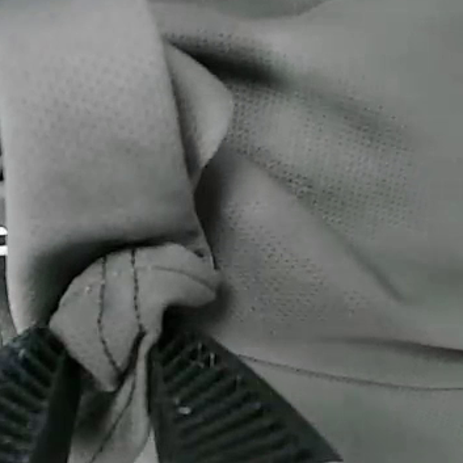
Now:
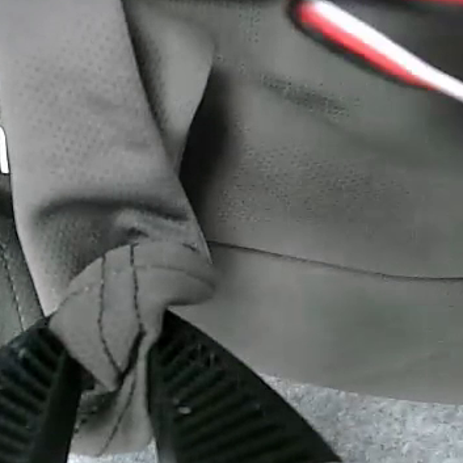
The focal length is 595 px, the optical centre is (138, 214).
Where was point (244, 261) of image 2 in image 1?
hidden
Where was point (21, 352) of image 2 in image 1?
on the gripper
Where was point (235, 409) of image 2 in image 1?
on the gripper
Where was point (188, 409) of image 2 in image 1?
on the gripper
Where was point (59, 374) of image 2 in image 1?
on the gripper
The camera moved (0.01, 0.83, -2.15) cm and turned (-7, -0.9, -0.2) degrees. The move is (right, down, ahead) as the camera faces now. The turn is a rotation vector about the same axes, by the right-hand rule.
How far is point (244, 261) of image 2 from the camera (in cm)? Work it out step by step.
Same point in image 1: hidden, so can't triangulate
Depth: about 16.7 cm
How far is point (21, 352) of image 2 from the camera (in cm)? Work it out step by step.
Same point in image 1: it moves with the camera, so can't triangulate
Depth: about 10.8 cm
